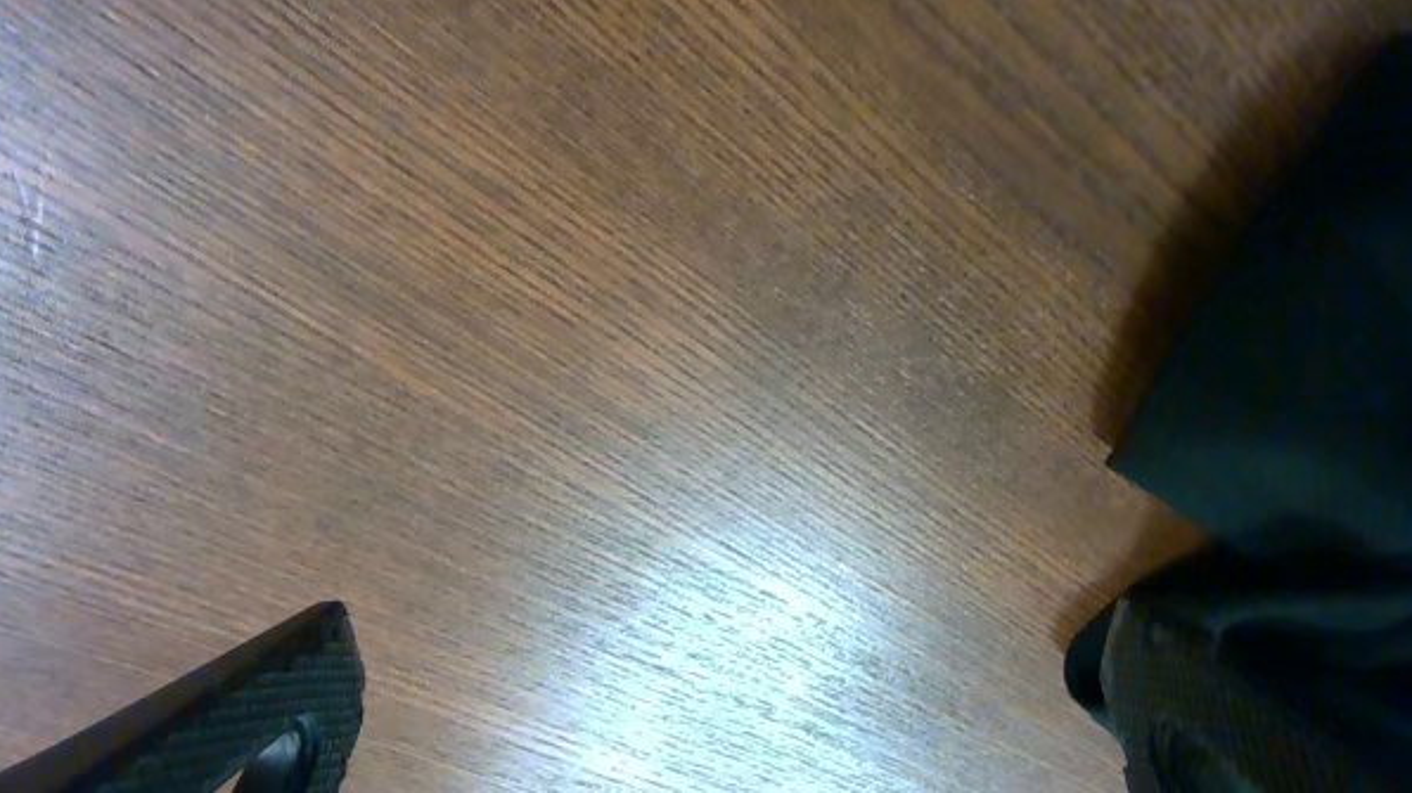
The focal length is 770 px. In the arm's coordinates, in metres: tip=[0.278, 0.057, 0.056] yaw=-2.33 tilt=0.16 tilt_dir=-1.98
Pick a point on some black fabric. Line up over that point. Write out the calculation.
Black fabric: pixel (1308, 439)
Going straight down, the gripper lands at: (682, 401)
Error right in the image ~ 0.133 m
Error up in the image ~ -0.008 m
Image right, in the arm's axes = (cos(yaw), sin(yaw)) = (cos(-2.33), sin(-2.33)) = (-0.688, -0.725)
Image up, in the arm's axes = (-sin(yaw), cos(yaw)) = (0.725, -0.688)
Move = error right * image right + error up * image up = 0.133 * (-0.688, -0.725) + (-0.008) * (0.725, -0.688) = (-0.097, -0.091) m
Goal = tip + move = (0.278, 0.057) + (-0.097, -0.091) = (0.181, -0.034) m
Length of the move = sqrt((-0.097)**2 + (-0.091)**2) = 0.133 m
Lined up already (within 0.02 m)? 0.133 >= 0.02, so no
